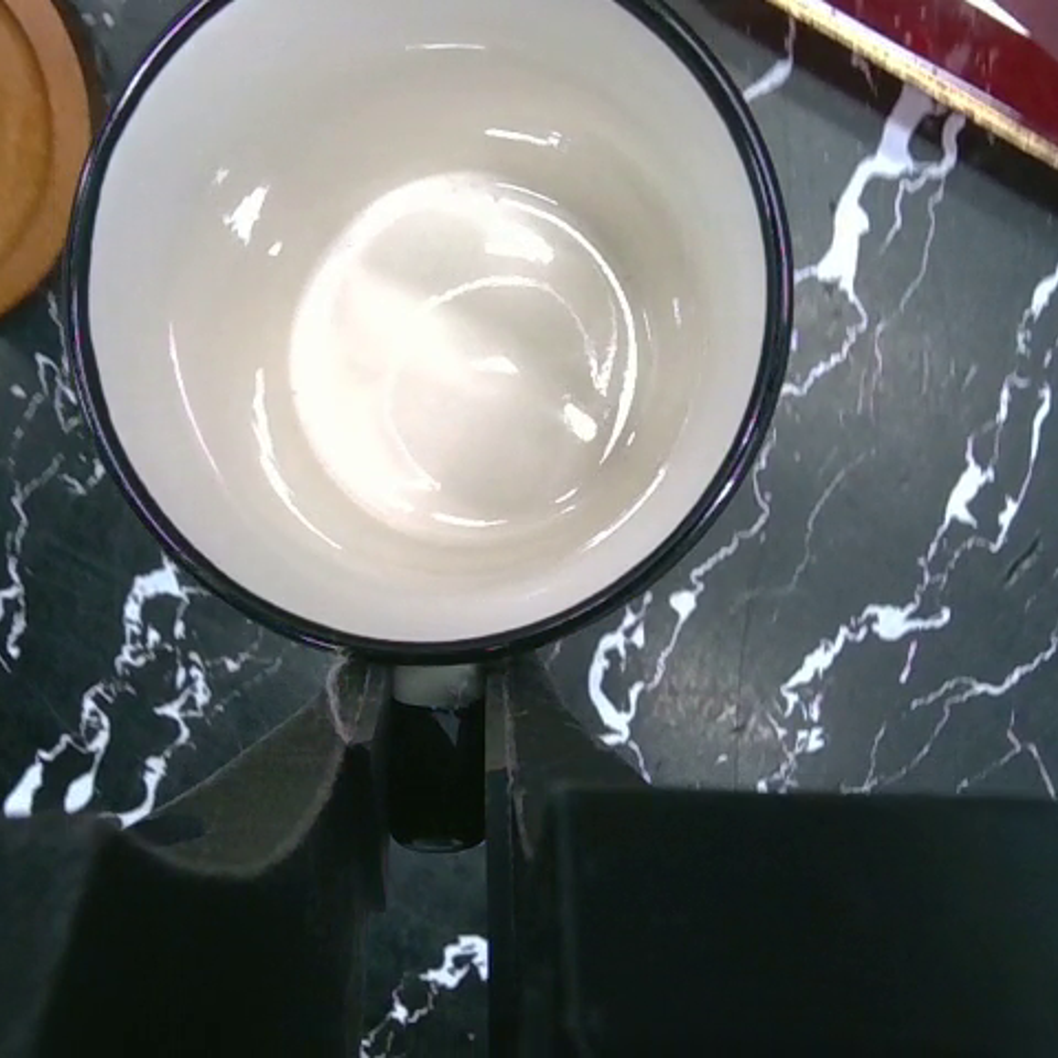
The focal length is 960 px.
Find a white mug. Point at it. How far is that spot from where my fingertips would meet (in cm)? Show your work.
Where the fingertips would meet: at (445, 652), depth ≈ 14.9 cm
White mug: at (430, 331), depth ≈ 13.2 cm
Ahead = object depth - fingertip depth = 13.2 - 14.9 = -1.7 cm
Right of the fingertips ≈ -0.1 cm
Down from the fingertips ≈ -4.6 cm
Straight-line distance = √(ahead² + right² + down²) = √((-1.7)² + (-0.1)² + (-4.6)²) = 4.9 cm
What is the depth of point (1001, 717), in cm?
26.2
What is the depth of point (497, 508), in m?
0.132
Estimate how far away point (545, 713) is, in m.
0.106
